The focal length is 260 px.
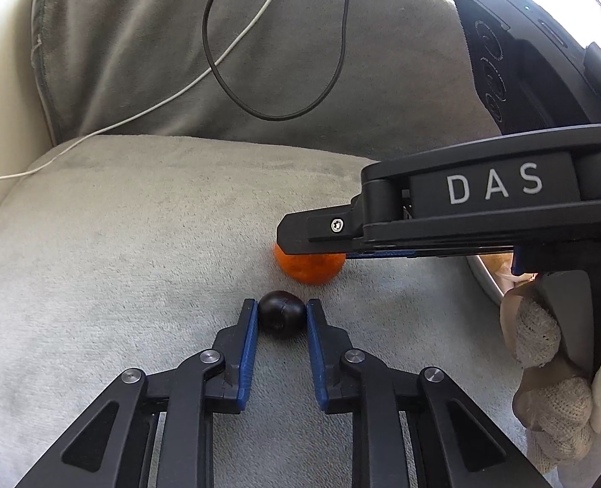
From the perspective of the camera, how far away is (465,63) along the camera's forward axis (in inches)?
7.03

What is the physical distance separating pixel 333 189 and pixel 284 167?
0.041 metres

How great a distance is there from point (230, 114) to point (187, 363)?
0.206 meters

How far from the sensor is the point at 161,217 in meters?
0.140

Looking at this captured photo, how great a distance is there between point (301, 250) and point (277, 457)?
0.094 metres

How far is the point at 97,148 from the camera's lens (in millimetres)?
160

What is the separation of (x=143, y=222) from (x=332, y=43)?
0.646 ft

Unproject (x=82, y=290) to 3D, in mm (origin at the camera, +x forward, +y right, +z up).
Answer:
(99, -112, -25)

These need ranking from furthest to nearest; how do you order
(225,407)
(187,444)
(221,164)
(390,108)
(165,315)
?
(390,108) > (221,164) > (165,315) > (225,407) > (187,444)

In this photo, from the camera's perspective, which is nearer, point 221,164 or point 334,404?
point 334,404

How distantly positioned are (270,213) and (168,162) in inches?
3.50

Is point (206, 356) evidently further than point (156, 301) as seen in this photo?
No

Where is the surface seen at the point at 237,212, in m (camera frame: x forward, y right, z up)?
(0.157, -0.039, 0.019)

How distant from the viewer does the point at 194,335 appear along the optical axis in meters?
0.107

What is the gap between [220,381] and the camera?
0.072m

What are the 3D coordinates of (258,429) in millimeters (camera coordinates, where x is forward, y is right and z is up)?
(90, -16, -79)

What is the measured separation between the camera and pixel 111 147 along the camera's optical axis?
16.5 cm

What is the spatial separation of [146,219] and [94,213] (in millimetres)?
40

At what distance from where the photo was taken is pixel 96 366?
0.081m

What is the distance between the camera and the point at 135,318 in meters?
0.102

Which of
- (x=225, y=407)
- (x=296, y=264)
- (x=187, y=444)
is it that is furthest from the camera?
(x=296, y=264)

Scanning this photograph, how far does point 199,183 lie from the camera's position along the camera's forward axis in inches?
6.48

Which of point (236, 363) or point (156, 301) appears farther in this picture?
point (156, 301)
